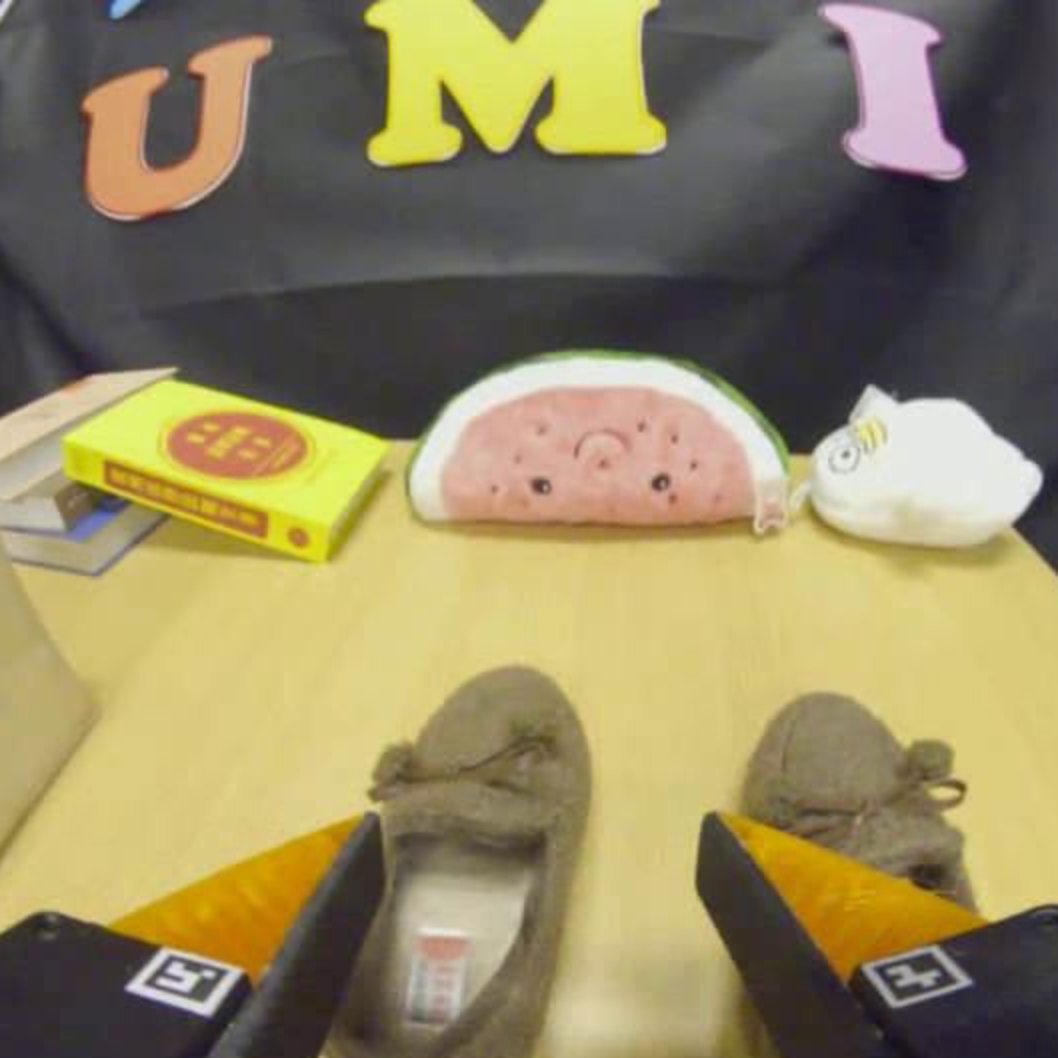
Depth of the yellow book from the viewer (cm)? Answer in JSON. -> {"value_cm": 48.9}
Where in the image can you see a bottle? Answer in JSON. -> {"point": null}
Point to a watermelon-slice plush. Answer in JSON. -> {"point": [599, 445]}
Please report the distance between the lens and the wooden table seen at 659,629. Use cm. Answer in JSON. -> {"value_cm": 40.4}
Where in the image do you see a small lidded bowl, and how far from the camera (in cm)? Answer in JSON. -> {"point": null, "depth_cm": null}
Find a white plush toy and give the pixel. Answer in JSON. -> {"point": [923, 469]}
